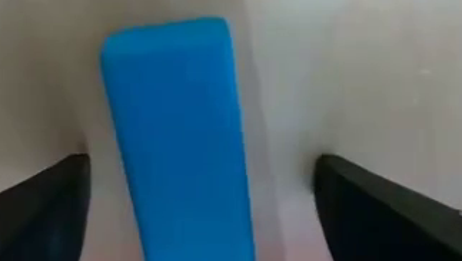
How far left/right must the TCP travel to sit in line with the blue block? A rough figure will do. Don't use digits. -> left seven millimetres
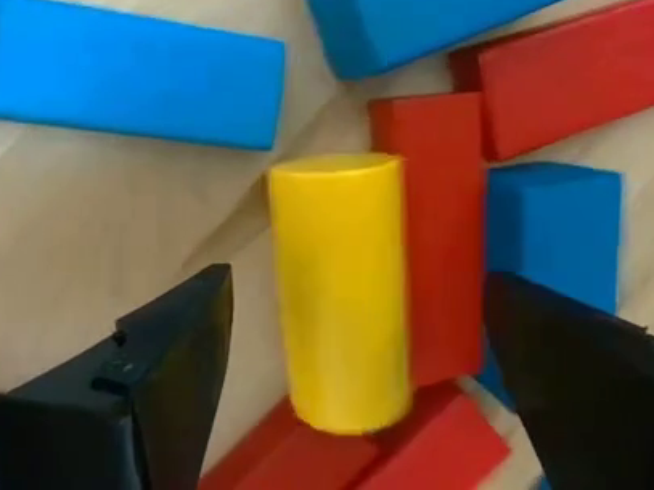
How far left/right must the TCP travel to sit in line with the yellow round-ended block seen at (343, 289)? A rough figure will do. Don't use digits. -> left four millimetres
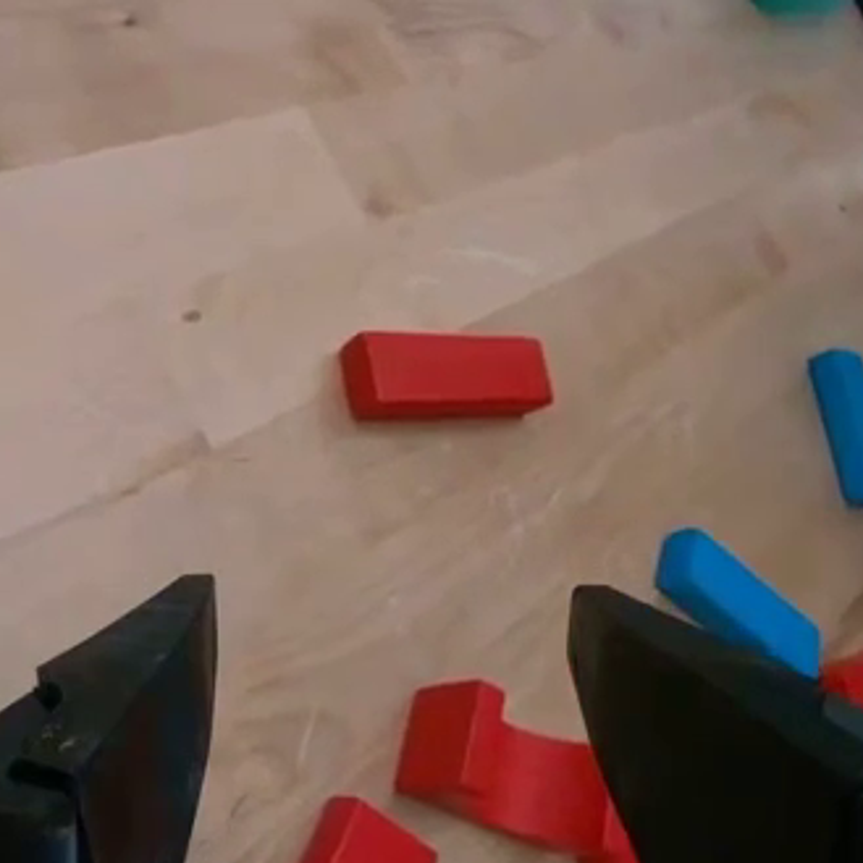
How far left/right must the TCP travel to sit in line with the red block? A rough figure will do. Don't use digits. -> right thirty-one millimetres
